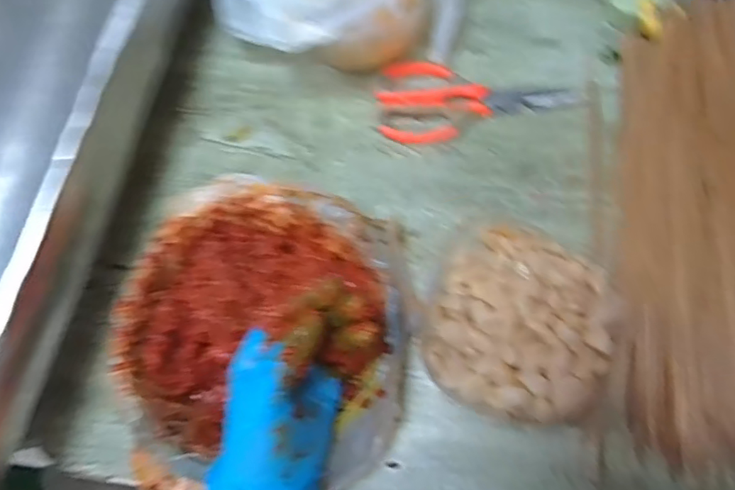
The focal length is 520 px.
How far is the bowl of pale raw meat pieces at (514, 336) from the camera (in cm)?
40.8
